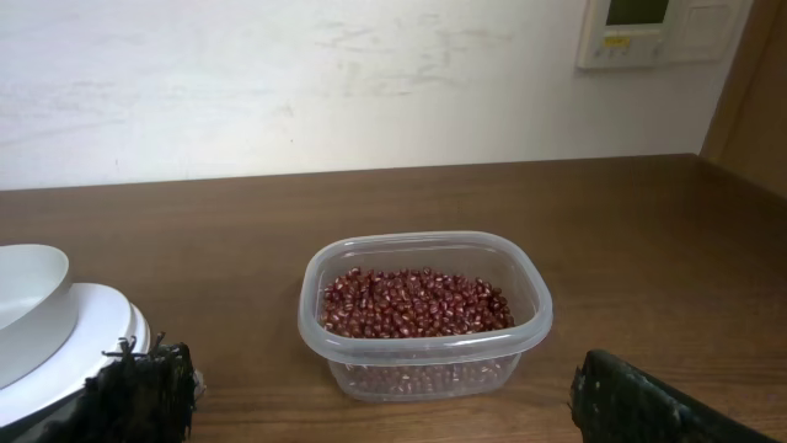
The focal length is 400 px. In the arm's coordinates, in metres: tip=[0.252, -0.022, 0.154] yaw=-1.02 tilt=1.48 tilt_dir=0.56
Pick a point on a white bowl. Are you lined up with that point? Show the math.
White bowl: pixel (31, 326)
Spot straight below the gripper: below the image
Offset right in the image ≈ -0.223 m
Offset up in the image ≈ 0.110 m
Image right, in the arm's axes = (cos(yaw), sin(yaw)) = (cos(-1.02), sin(-1.02)) = (0.523, -0.852)
Image up, in the arm's axes = (-sin(yaw), cos(yaw)) = (0.852, 0.523)
Move = offset right × image right + offset up × image up = -0.223 × (0.523, -0.852) + 0.110 × (0.852, 0.523) = (-0.023, 0.248) m
Goal = tip + move = (0.252, -0.022) + (-0.023, 0.248) = (0.229, 0.226) m
Distance to move = √((-0.023)² + 0.248²) = 0.249 m
Lined up (within 0.02 m)? 0.249 ≥ 0.02, so no
